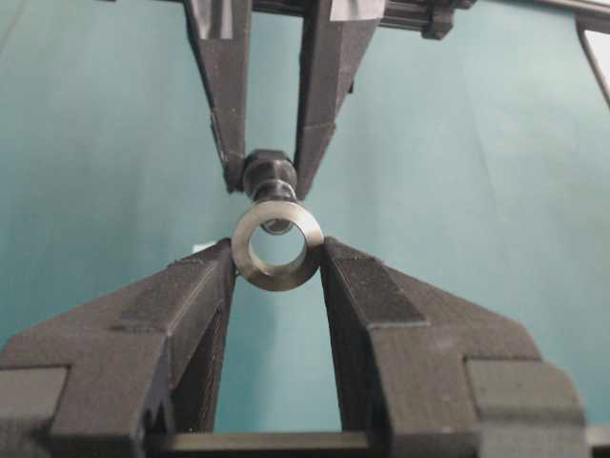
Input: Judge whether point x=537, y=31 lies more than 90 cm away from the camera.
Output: no
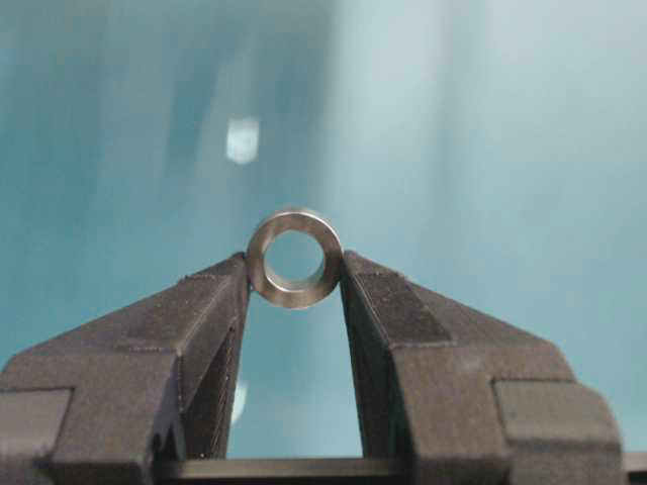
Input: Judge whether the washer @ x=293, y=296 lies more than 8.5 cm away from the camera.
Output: yes
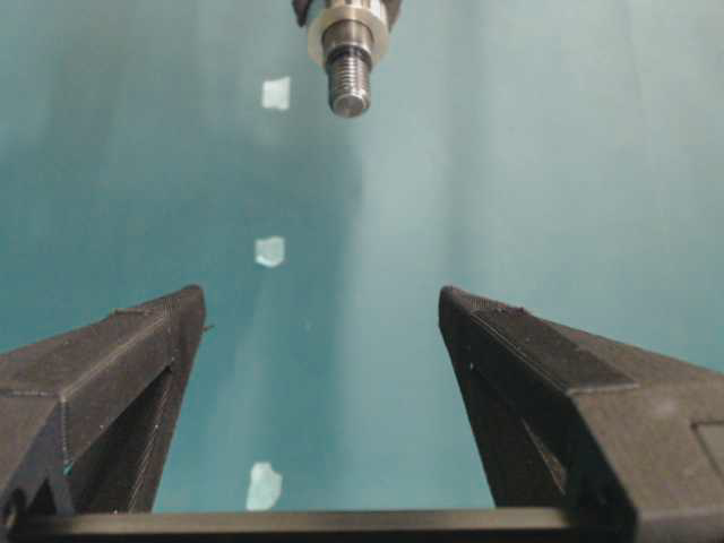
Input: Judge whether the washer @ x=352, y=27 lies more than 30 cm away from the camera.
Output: no
